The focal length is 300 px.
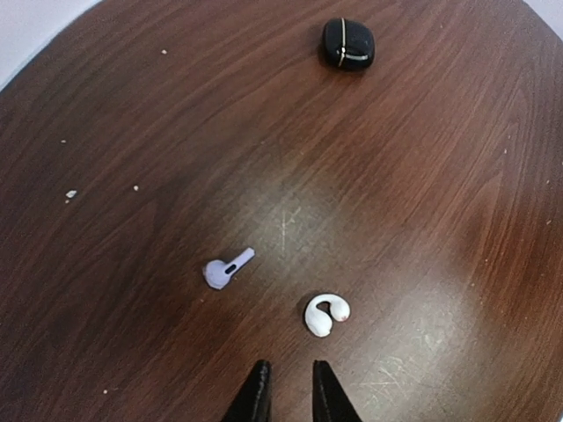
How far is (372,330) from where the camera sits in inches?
7.29

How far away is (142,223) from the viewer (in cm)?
18.0

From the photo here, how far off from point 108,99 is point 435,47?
12.55 inches

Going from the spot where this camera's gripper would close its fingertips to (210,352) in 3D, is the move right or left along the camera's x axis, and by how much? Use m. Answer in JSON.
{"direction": "left", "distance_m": 0.050}

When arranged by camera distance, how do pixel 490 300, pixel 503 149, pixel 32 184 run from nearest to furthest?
pixel 32 184 → pixel 490 300 → pixel 503 149

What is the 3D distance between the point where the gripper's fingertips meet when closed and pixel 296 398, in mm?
99

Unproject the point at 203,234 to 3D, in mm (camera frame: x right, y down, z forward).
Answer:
(-55, 9, 184)

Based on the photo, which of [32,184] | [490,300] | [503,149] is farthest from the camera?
[503,149]

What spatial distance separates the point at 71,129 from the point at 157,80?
0.266 feet

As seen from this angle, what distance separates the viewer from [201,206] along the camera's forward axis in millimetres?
187

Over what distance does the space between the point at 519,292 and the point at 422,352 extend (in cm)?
11.8

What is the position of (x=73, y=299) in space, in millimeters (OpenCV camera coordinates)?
(-149, 55, 162)

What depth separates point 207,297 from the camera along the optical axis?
0.578 feet

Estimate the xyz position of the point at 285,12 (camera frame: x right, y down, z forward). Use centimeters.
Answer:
(-0.4, -19.6, 23.4)

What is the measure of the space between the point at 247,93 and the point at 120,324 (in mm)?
187

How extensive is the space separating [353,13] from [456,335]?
1.015ft

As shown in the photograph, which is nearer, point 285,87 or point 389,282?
point 389,282

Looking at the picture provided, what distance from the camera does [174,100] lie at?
20.0 centimetres

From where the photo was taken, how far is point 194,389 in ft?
0.533

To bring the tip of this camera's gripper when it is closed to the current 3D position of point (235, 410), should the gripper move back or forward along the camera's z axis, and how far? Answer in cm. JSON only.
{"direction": "back", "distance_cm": 3.0}

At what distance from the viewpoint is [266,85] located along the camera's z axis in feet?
0.697

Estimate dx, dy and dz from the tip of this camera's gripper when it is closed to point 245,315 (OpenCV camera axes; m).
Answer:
(-0.028, 0.006, 0.084)

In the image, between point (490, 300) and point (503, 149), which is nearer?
point (490, 300)

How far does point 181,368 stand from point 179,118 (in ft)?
0.567

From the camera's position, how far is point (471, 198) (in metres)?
0.217

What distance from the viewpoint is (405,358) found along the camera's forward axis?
0.603 feet

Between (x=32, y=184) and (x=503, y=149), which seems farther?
(x=503, y=149)
